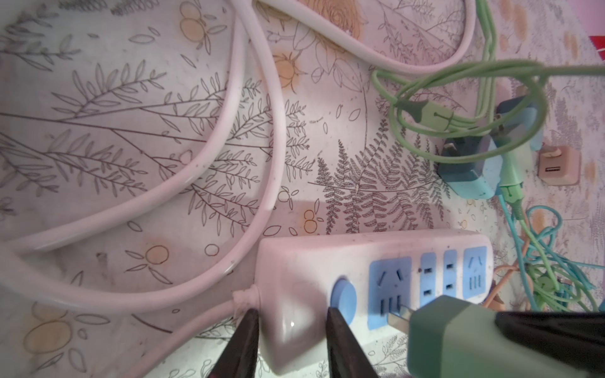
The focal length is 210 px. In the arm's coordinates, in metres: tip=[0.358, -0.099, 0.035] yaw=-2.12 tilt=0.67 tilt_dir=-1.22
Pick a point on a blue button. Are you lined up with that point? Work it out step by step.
Blue button: at (343, 300)
Going straight down, the gripper lands at: (295, 315)
Error right in the picture ≈ 0.016 m
Error up in the picture ≈ 0.009 m
Picture right, in the arm's axes = (cos(yaw), sin(yaw)) = (cos(-2.12), sin(-2.12)) = (-0.522, -0.853)
Picture up, in the arm's axes = (-sin(yaw), cos(yaw)) = (0.853, -0.522)
Move = error right · picture right + error up · picture up = 0.016 · (-0.522, -0.853) + 0.009 · (0.853, -0.522) = (-0.001, -0.018) m
Goal = tip + move = (0.358, -0.099) + (-0.001, -0.018) = (0.357, -0.117) m
Length of the move = √((-0.001)² + (-0.018)²) = 0.018 m
Lined up (within 0.02 m)? 0.018 < 0.02, so yes
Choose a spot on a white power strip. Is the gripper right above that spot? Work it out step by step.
White power strip: at (431, 263)
Going straight down, the gripper lands at: (295, 315)
Error right in the picture ≈ 0.085 m
Error up in the picture ≈ 0.014 m
Picture right, in the arm's axes = (cos(yaw), sin(yaw)) = (cos(-2.12), sin(-2.12)) = (-0.522, -0.853)
Picture up, in the arm's axes = (-sin(yaw), cos(yaw)) = (0.853, -0.522)
Move = error right · picture right + error up · picture up = 0.085 · (-0.522, -0.853) + 0.014 · (0.853, -0.522) = (-0.032, -0.080) m
Goal = tip + move = (0.358, -0.099) + (-0.032, -0.080) = (0.326, -0.179) m
Length of the move = √((-0.032)² + (-0.080)²) = 0.086 m
Lined up (within 0.02 m)? 0.086 ≥ 0.02, so no
